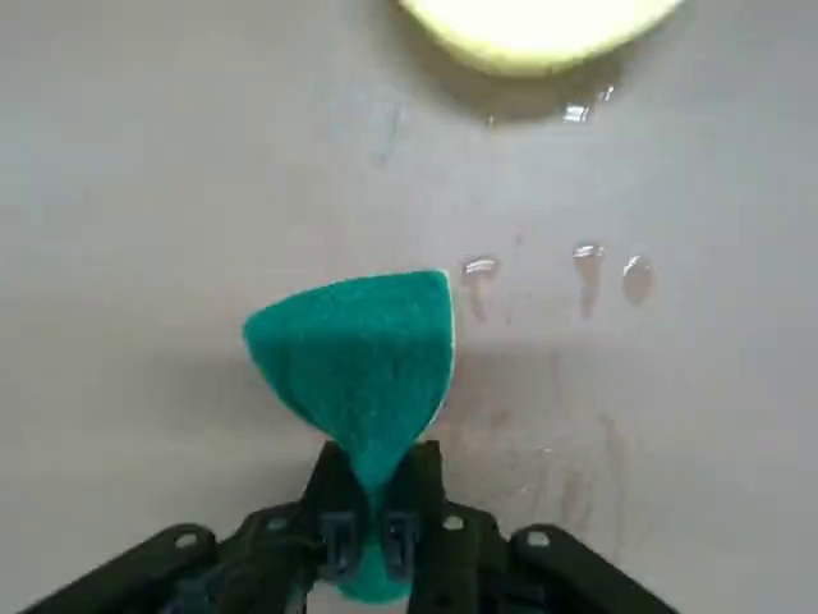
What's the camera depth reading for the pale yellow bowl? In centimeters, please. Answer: 15
